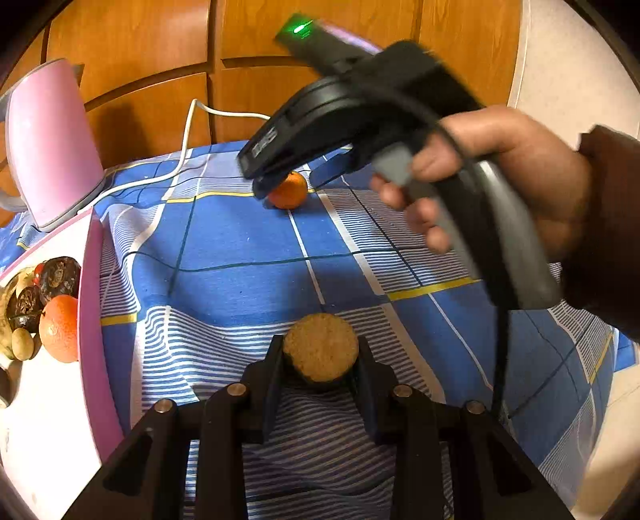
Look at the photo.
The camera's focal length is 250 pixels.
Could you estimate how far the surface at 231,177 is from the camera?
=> 25.9 centimeters
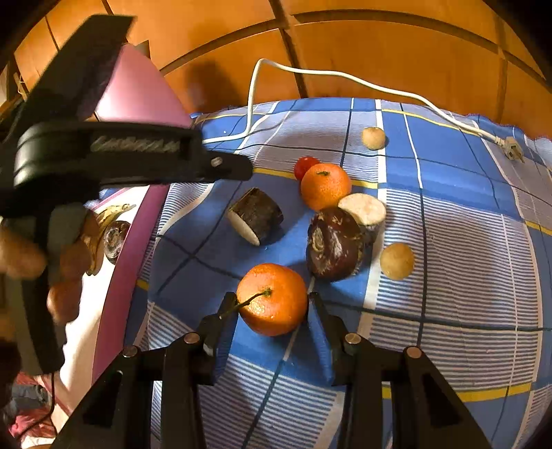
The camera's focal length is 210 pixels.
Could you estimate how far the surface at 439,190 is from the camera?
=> 13.8 centimeters
